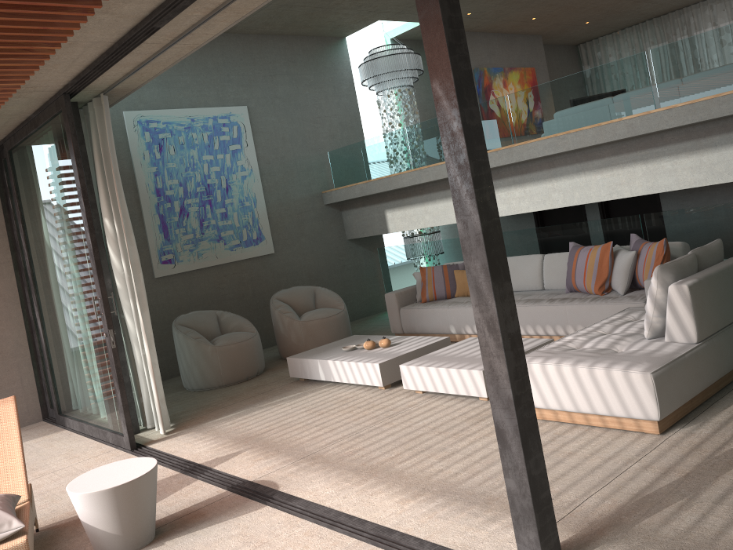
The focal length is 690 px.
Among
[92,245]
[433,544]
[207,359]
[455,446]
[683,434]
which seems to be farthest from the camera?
[207,359]

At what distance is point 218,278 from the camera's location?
902cm

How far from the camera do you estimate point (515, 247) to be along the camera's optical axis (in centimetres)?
867

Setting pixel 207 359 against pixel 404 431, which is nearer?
pixel 404 431

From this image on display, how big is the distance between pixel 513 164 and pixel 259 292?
12.5ft

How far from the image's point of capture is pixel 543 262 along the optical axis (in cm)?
726

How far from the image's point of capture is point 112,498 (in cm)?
371

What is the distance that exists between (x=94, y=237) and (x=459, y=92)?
3907 mm

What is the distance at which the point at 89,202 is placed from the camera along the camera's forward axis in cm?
556

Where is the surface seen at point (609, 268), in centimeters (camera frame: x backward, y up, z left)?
(-629, 6, -221)

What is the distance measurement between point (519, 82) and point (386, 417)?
8.89m

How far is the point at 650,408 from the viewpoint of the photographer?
3.87 metres

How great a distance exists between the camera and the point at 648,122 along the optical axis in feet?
20.4

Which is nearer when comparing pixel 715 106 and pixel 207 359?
pixel 715 106

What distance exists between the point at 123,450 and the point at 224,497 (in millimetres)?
1852

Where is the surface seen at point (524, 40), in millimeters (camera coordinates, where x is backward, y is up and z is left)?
(-12666, 4397, -2975)

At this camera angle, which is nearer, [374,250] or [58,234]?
[58,234]

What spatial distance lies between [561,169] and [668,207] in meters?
1.82

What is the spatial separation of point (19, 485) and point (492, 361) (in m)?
2.97

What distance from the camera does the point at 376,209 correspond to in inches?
384

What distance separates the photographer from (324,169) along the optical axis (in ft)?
33.4

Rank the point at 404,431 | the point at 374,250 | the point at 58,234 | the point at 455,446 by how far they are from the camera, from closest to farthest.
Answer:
the point at 455,446
the point at 404,431
the point at 58,234
the point at 374,250

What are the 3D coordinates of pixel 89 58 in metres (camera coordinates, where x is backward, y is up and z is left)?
(-4.79, 1.52, 1.95)
